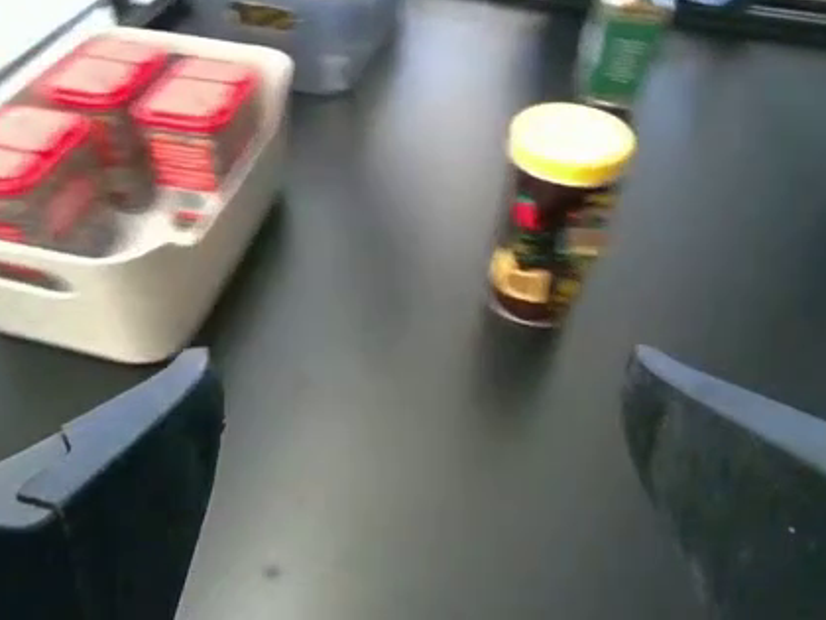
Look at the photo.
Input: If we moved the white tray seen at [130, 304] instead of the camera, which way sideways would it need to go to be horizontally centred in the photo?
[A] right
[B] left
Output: A
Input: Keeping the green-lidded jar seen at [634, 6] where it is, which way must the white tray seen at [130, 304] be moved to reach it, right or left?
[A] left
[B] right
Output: B
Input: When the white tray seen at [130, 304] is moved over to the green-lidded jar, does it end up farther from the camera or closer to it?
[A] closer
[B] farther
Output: B
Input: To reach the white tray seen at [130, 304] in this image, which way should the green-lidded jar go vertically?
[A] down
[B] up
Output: A
